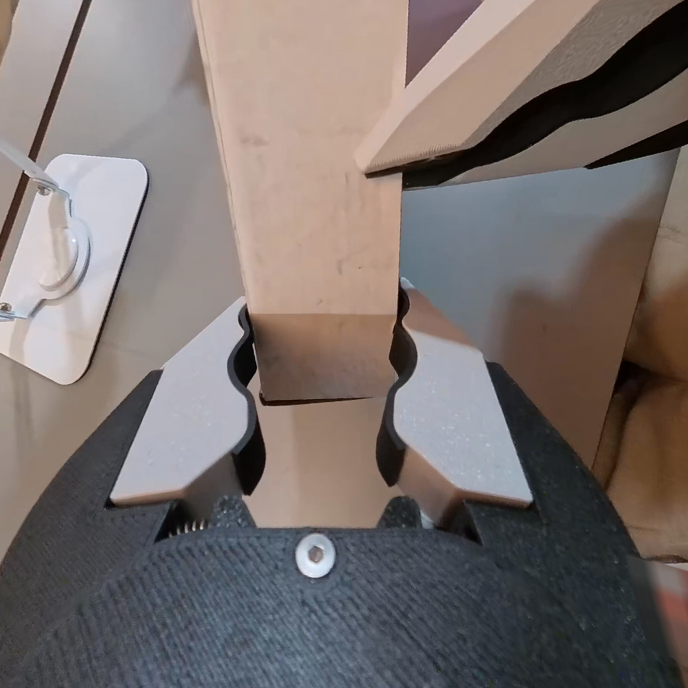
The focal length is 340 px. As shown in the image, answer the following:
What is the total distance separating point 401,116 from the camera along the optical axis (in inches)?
3.01

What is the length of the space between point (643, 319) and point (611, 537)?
0.871 feet

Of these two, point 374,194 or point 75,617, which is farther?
point 374,194

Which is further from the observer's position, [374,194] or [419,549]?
[374,194]

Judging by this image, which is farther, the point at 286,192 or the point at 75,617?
the point at 286,192

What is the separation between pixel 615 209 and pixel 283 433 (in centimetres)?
23.7

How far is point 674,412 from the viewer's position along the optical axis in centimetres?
24.0

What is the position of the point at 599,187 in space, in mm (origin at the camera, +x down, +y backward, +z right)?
(-89, -193, 141)

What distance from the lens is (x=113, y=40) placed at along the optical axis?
33.9 centimetres

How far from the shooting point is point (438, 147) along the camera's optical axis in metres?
0.079

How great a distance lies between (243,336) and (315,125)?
0.062 m

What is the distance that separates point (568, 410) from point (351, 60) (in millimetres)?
190

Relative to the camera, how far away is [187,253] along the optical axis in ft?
0.906

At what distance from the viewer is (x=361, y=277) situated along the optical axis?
0.347 feet

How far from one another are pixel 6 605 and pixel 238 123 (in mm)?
103

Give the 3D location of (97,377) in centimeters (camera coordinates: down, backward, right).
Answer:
(2.9, -29.2, -22.7)

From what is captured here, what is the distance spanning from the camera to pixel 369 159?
0.084 meters

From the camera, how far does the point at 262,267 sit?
0.335ft

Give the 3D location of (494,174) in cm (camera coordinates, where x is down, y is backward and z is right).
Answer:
(-4.6, -9.0, 4.0)

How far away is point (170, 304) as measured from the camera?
276 mm

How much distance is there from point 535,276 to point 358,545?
0.633 ft

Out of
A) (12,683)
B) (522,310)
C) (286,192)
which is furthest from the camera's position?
(522,310)

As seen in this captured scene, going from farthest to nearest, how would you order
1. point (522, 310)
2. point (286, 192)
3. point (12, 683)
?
point (522, 310) → point (286, 192) → point (12, 683)
